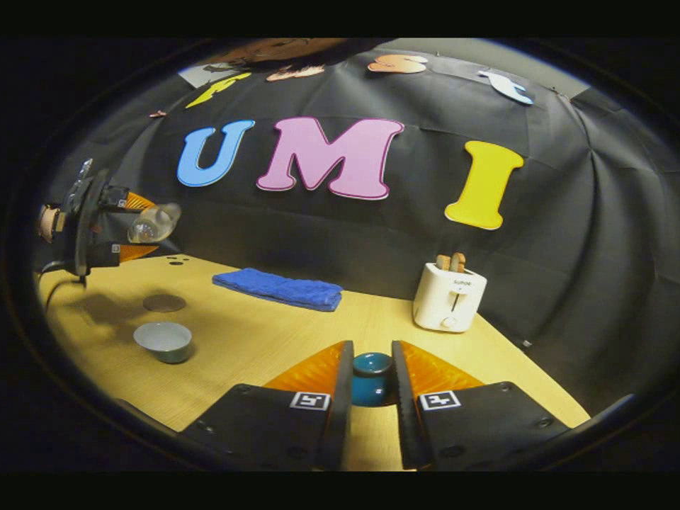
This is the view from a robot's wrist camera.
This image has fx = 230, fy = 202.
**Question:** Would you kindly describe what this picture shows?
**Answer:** A wide-angle view shows gripper jaws around a teal cup-like object at a wooden table with a pale bowl, a folded blue towel and a white toaster, in front of a black cloth with colourful letters.

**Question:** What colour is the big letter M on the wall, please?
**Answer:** The letter M is pinkish purple.

**Question:** Between point [327, 234] and the folded blue towel at [278, 288], which is at greater depth?
**Answer:** Point [327, 234]

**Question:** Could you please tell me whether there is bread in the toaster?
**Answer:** Yes, there is.

**Question:** How far would I have to move to get from the wooden table at [256, 340] to the spot at [371, 369] in a straight line? Give it in centimeters.
**Answer:** About 27.1 cm

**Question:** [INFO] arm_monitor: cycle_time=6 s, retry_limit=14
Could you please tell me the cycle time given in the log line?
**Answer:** 6 s

**Question:** What is the distance between the camera and point [374, 161]? Give it in centimeters.
**Answer:** About 56.3 cm

